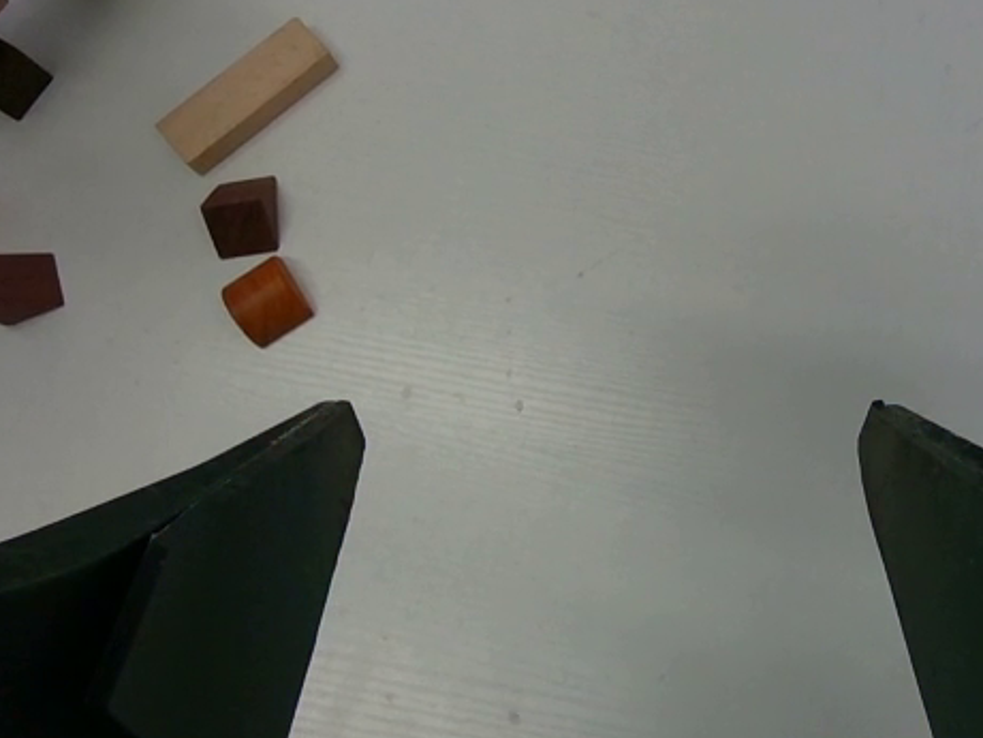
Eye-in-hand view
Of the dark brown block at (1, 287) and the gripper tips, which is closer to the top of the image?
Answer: The dark brown block at (1, 287) is nearer the top of the image than the gripper tips.
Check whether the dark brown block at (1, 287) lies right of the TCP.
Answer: Nope.
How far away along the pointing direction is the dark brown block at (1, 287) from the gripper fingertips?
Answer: About 17.6 cm along the axis.
